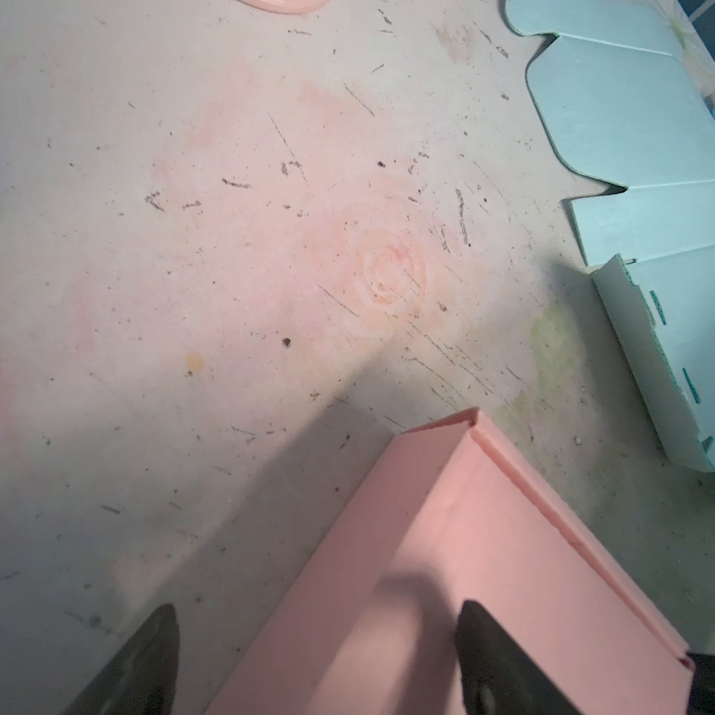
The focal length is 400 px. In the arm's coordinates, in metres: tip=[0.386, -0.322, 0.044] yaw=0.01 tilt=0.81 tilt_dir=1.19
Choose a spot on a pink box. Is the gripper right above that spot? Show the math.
Pink box: at (452, 527)
Going straight down, the gripper lands at: (312, 623)
Offset right in the picture: about 0.035 m
Offset up in the picture: about 0.020 m
Picture right, in the arm's axes = (cos(yaw), sin(yaw)) = (cos(0.01), sin(0.01)) = (1.000, 0.010)
Picture up, in the arm's axes = (-sin(yaw), cos(yaw)) = (-0.010, 1.000)
Move = offset right * picture right + offset up * picture up = 0.035 * (1.000, 0.010) + 0.020 * (-0.010, 1.000) = (0.035, 0.020) m
New position = tip + move = (0.386, -0.322) + (0.035, 0.020) = (0.421, -0.302) m
Length of the move = sqrt(0.035^2 + 0.020^2) = 0.040 m
Lined up (within 0.02 m)? 0.040 >= 0.02, so no
